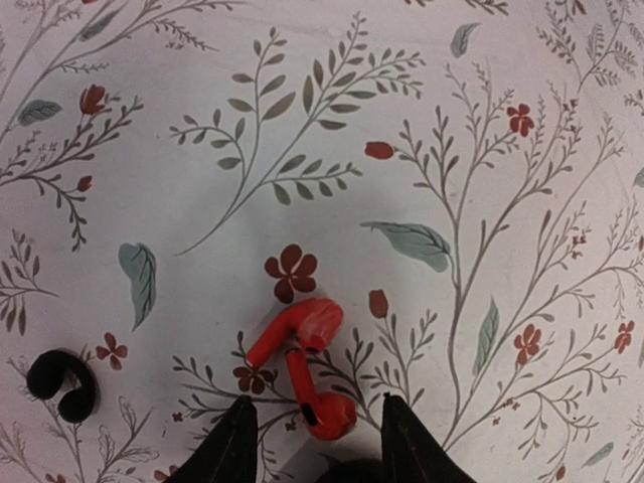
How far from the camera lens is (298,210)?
0.104 m

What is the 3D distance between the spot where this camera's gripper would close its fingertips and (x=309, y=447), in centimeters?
2.4

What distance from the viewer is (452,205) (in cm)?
11.0

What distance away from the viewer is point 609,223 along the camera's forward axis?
0.119m

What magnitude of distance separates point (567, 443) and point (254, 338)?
0.160 meters

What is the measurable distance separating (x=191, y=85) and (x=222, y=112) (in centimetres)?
1.5

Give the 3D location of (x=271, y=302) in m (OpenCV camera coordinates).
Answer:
(-0.015, 0.020, 0.103)

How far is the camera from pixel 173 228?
100 millimetres

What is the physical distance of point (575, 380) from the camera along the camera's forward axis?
0.383ft

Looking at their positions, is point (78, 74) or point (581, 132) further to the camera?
point (581, 132)

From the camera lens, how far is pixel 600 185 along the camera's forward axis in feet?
0.387

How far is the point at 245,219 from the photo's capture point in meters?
0.103

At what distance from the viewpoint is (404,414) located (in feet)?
0.259

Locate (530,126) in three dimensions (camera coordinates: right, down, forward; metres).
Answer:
(0.084, -0.044, 0.114)

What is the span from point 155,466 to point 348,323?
3.61 inches

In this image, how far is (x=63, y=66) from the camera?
9.5 cm

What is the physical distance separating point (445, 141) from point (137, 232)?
0.106m

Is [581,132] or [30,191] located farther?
[581,132]

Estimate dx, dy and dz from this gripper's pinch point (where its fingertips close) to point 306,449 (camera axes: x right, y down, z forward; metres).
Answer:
(-0.005, 0.022, 0.011)

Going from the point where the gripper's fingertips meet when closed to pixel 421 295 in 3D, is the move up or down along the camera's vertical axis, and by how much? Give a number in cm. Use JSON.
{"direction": "up", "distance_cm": 3.3}

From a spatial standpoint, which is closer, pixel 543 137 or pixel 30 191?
pixel 30 191

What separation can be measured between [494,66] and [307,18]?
0.244ft

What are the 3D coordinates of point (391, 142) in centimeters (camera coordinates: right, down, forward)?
(2.4, -3.1, 10.7)

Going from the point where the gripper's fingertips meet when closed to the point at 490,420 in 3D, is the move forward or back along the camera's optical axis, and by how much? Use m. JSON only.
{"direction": "forward", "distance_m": 0.018}
